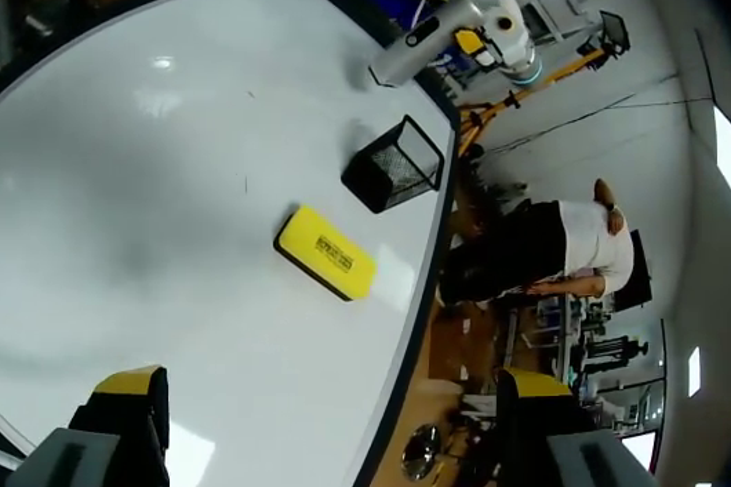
> Jaw opening for the eraser (mm)? Reply in plain English.
About 55 mm across.
